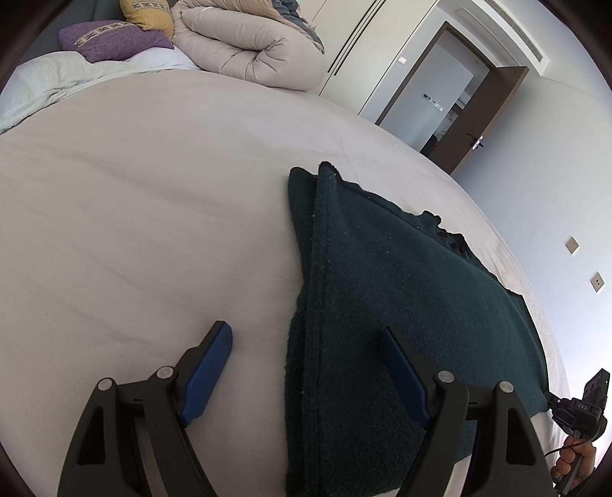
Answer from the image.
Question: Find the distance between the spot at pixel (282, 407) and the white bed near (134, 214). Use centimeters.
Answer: Roughly 14.2 centimeters in a straight line.

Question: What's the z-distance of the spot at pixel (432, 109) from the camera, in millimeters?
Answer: The camera is 2514 millimeters from the spot at pixel (432, 109).

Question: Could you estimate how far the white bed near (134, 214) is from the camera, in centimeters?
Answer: 11.9 centimeters.

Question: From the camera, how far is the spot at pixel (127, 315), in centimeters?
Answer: Looks like 8.4 centimeters.

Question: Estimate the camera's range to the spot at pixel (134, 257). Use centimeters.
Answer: About 10.3 centimeters from the camera.

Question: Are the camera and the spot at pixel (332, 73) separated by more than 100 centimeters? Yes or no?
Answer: yes

